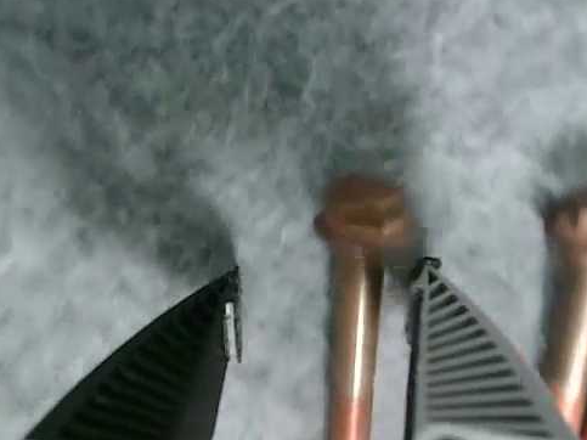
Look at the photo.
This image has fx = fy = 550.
> Tell me how far into the scene the surface at x=0, y=368 sits, measured from the camera. I need it in cm. Return JSON.
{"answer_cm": 13.3}
> Between the surface at x=0, y=368 and the surface at x=27, y=128, how far is it? I need it in cm. Return JSON.
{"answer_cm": 6.0}
> Could you estimate how far the surface at x=27, y=128 is from the camera? I need it in cm. Return JSON.
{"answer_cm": 12.0}
> Give me the depth of the surface at x=529, y=281. I need it in cm. Return JSON.
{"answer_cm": 14.0}
> Need depth of the surface at x=442, y=232 from the camera. I need it in cm. Return JSON.
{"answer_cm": 13.5}
> How far does the camera sit from the surface at x=17, y=300? I need it in cm. Return JSON.
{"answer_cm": 12.9}
> Estimate how far the surface at x=175, y=20 lies from the surface at x=529, y=281 in the physical scene. I need it in cm. Return JSON.
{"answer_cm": 10.5}
> Tell me how far into the scene the surface at x=68, y=219 sits, measured from the camera. I need it in cm. Return JSON.
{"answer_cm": 12.6}
